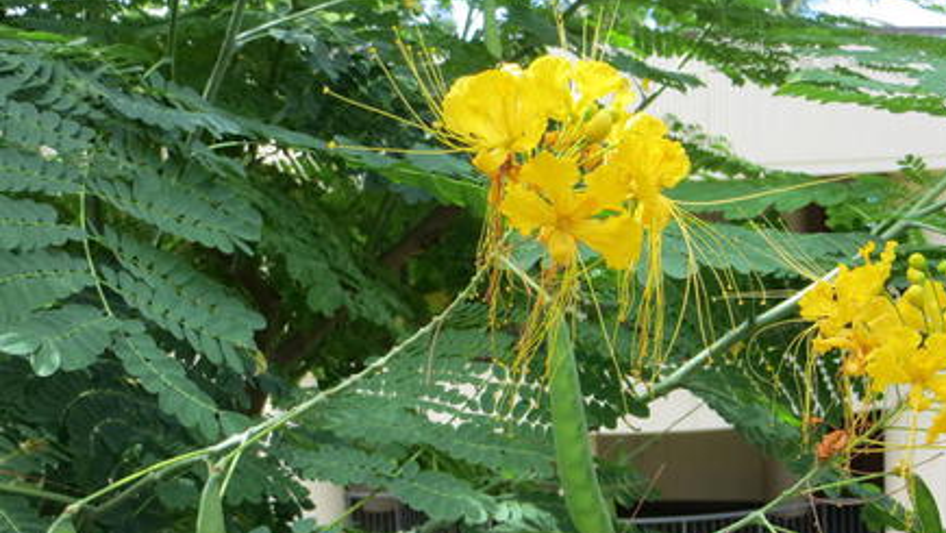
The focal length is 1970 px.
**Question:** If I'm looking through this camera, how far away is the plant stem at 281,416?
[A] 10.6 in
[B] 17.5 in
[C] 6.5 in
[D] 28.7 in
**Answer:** [D]

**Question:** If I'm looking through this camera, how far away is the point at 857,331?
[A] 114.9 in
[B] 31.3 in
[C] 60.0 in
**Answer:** [B]

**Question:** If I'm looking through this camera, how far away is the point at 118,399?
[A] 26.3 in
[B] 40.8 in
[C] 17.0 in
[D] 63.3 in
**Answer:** [B]

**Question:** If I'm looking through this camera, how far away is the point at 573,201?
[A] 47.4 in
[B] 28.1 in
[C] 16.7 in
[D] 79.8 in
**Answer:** [B]

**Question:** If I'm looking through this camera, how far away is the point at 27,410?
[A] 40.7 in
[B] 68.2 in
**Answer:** [A]

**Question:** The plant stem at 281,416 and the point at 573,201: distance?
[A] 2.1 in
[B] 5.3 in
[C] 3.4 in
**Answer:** [B]

